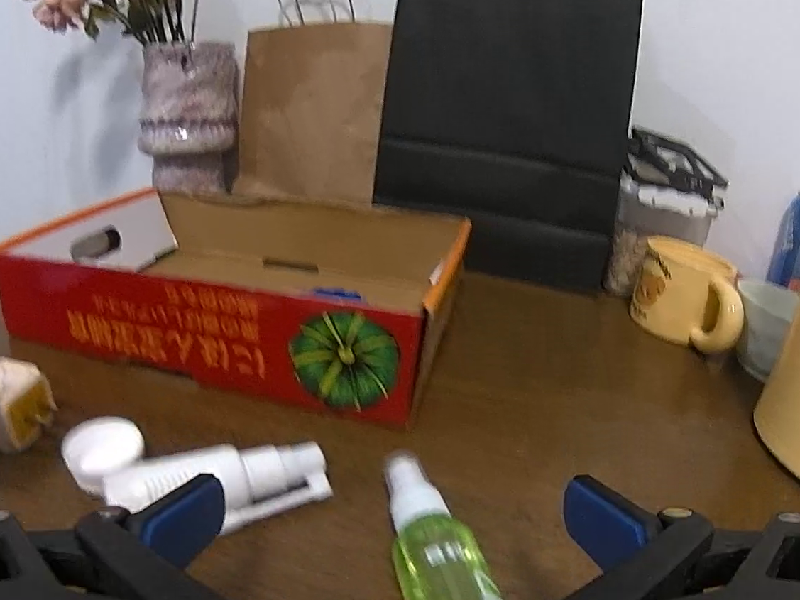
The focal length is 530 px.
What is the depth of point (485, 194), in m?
0.517
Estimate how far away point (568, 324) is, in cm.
45.0
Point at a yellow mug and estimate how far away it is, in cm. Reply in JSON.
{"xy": [685, 301], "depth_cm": 42.2}
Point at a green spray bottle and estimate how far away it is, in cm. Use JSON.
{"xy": [440, 564], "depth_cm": 16.7}
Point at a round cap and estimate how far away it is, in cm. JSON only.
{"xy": [97, 449], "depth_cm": 21.7}
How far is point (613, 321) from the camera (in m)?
0.470
